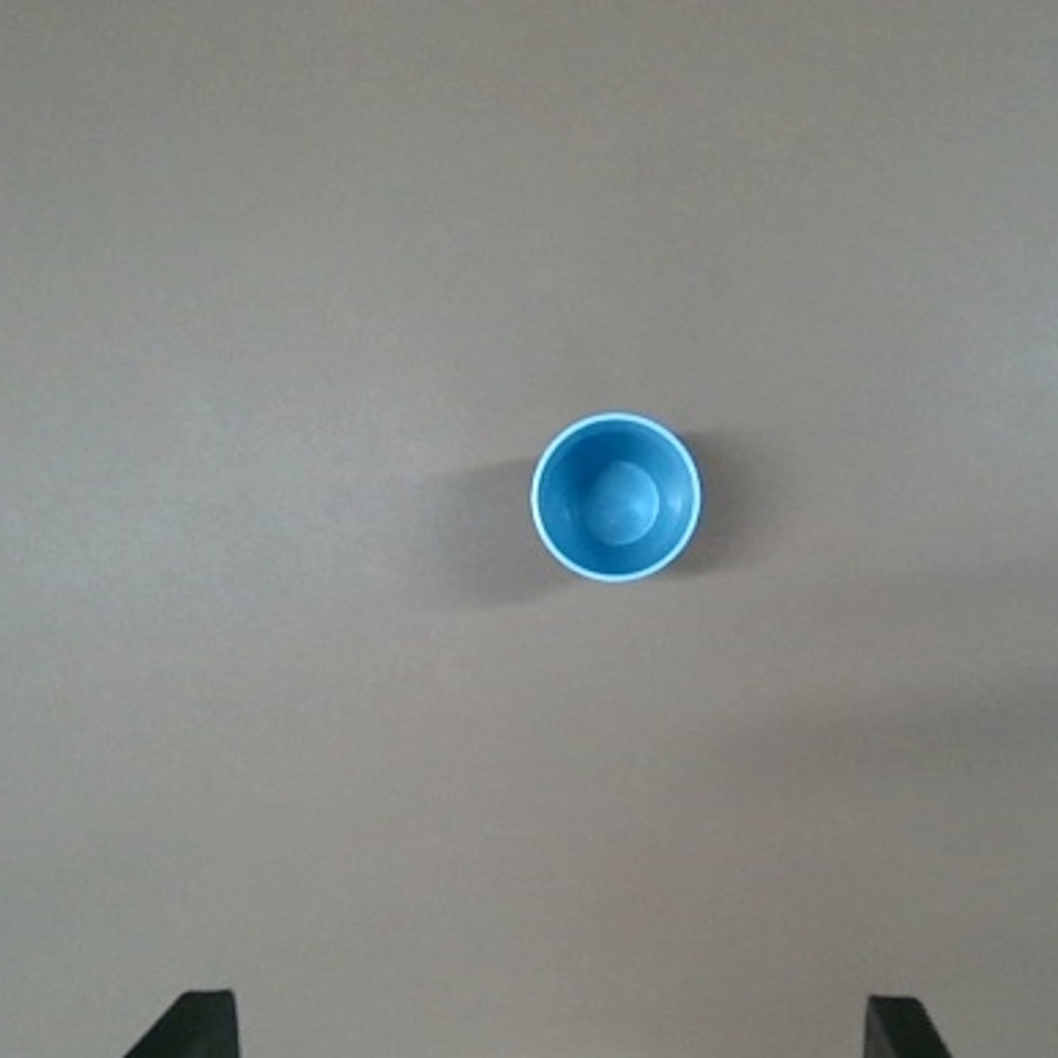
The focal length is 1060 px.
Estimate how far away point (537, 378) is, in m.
0.590
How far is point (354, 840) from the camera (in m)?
0.618
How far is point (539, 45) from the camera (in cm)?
57.1
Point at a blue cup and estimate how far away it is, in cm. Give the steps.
Position in the image: (619, 482)
Edge pixels: (531, 497), (701, 497)
Size in pixels = 701 - 531 = 170 px
Physical size ≈ 8.6 cm
Depth = focal length × physical size / size in pixels = 1060 × 8.6 / 170 = 53.6 cm
